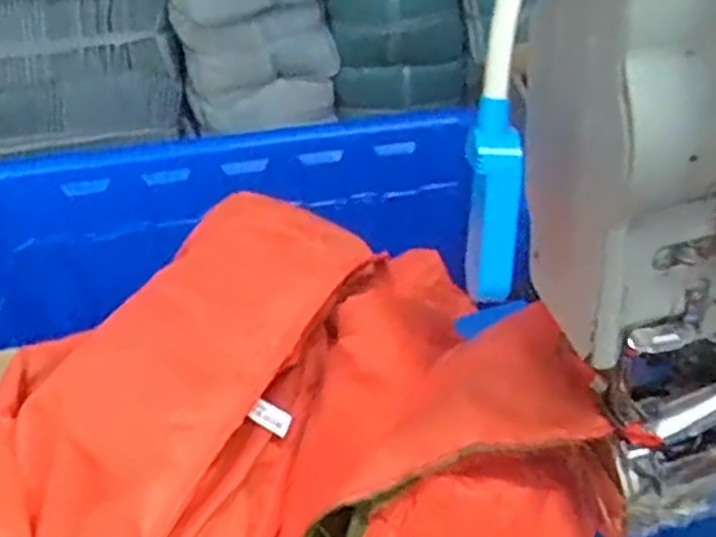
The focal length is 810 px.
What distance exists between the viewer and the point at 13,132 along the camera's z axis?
1.91m

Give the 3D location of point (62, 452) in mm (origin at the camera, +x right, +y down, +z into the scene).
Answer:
(-170, 106, 501)

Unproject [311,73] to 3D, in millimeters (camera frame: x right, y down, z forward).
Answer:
(-112, -479, 1996)

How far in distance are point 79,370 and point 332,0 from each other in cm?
145.8

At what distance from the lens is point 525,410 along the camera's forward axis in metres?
0.40

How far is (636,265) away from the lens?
31.3cm

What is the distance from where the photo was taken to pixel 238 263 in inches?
23.10

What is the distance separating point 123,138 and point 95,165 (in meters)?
0.61

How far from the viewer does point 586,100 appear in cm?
28.6

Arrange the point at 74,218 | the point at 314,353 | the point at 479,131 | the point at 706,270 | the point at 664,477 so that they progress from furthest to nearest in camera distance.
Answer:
1. the point at 74,218
2. the point at 314,353
3. the point at 664,477
4. the point at 706,270
5. the point at 479,131

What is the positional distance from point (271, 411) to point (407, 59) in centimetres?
157.8

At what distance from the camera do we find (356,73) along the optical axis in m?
2.01

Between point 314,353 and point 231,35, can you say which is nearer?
point 314,353

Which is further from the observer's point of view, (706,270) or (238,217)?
(238,217)

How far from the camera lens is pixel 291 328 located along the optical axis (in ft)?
1.73

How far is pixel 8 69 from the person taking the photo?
1845 mm

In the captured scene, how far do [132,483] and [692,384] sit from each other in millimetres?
303

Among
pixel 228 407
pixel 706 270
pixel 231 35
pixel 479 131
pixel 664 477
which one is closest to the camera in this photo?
pixel 479 131

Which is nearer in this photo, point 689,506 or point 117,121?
point 689,506

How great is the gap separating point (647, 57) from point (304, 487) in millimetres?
357

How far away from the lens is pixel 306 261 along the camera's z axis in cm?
57.3

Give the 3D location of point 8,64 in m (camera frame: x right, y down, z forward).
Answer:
(-0.757, -0.447, 1.840)

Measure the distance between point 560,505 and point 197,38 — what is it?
5.225 feet
